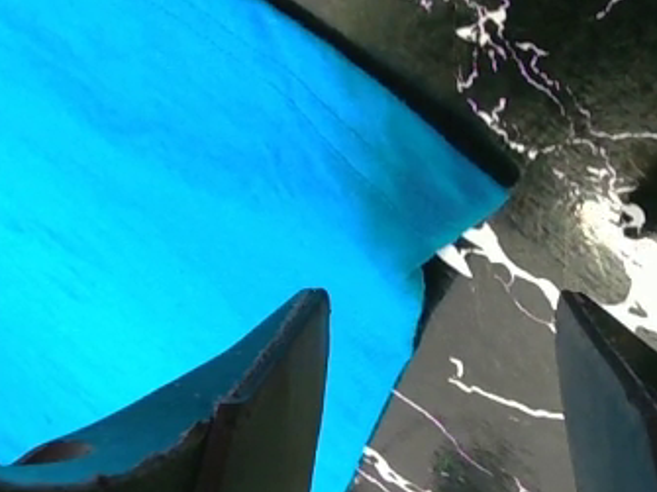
> Distance from camera to the spot at 40,332 minus distance to the spot at 301,191: what is it, in meters?
About 0.192 m.
> Distance from camera to the spot at 79,144 minus distance to the spot at 197,0: what is it, in meters?
About 0.075 m.
> Distance from camera to the spot at 48,436 minus distance to the spot at 34,104: what is it, in meters?
About 0.236 m.
